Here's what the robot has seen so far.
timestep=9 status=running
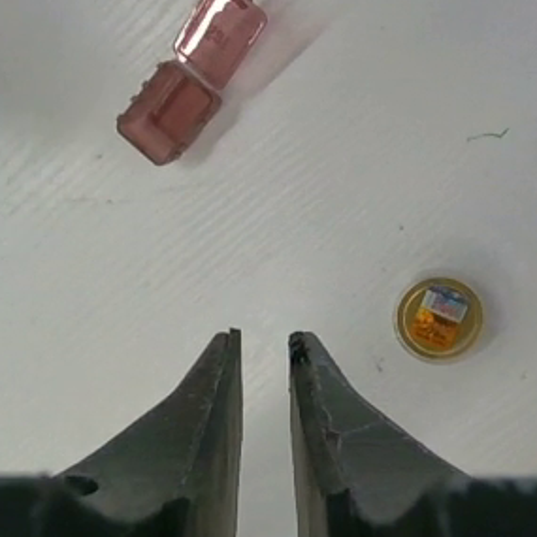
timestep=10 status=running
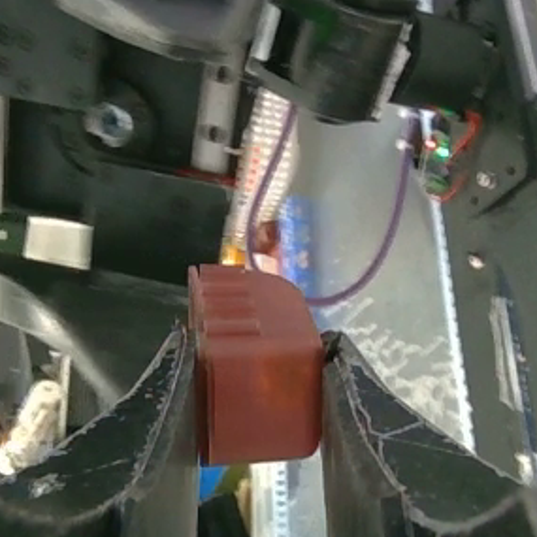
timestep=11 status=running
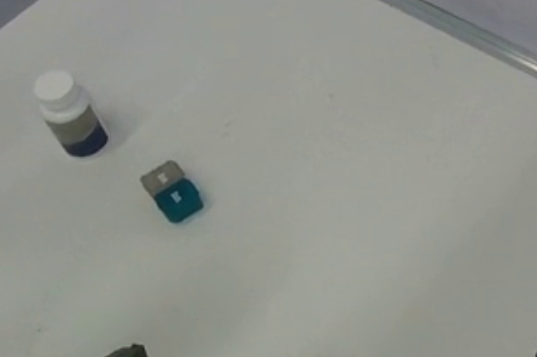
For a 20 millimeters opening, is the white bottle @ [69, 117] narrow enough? no
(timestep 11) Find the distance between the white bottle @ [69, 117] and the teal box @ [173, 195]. Measured in 3D, the distance from the white bottle @ [69, 117] to the teal box @ [173, 195] is 128 millimeters.
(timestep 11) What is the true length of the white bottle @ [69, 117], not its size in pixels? End to end, the white bottle @ [69, 117] spans about 83 millimeters.
